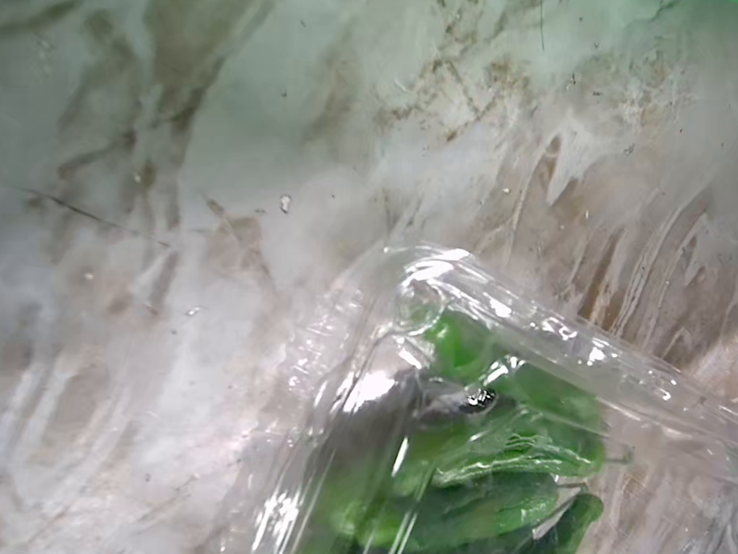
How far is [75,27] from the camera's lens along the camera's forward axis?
125 mm

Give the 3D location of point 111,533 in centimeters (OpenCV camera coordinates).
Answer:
(-7.0, 6.6, 15.0)

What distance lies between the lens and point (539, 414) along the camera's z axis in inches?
8.08

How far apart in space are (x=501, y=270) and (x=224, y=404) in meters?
0.100

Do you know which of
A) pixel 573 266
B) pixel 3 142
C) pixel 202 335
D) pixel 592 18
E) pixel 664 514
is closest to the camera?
pixel 3 142

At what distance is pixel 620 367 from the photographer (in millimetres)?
228

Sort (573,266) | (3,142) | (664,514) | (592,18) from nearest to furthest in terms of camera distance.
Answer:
1. (3,142)
2. (592,18)
3. (573,266)
4. (664,514)

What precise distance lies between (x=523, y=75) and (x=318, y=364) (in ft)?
0.353

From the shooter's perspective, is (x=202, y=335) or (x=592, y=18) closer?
(x=202, y=335)

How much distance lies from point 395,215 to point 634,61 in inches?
4.19

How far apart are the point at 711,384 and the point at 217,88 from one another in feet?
0.862

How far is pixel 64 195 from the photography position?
130 millimetres

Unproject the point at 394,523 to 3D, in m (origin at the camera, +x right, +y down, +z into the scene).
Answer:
(0.009, 0.079, 0.179)

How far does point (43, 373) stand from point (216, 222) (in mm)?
53

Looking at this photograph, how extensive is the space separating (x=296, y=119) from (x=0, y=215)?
2.77 inches

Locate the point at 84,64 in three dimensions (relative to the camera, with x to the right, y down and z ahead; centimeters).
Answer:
(-6.1, -4.3, 12.7)

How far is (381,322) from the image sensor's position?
0.565 ft

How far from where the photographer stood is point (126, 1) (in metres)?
0.128

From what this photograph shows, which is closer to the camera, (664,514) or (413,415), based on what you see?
(413,415)

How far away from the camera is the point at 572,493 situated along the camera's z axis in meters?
0.218

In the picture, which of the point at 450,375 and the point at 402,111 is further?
the point at 450,375

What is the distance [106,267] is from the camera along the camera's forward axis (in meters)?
0.137

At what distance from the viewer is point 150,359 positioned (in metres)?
0.145
